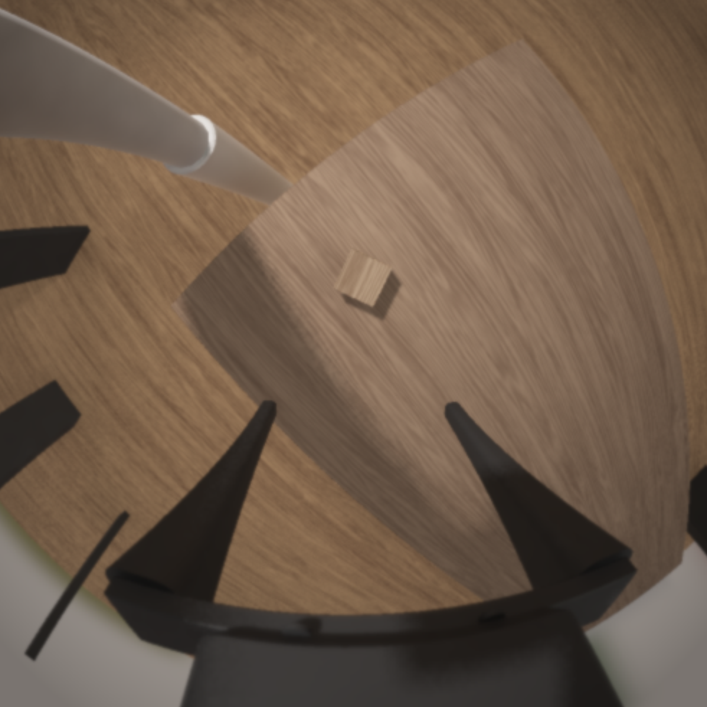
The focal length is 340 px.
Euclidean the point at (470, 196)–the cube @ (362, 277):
7 in.
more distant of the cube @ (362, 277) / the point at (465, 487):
The point at (465, 487).
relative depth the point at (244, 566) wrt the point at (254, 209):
26 in.
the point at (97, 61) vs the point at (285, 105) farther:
The point at (285, 105).
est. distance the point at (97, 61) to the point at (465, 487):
29 in.
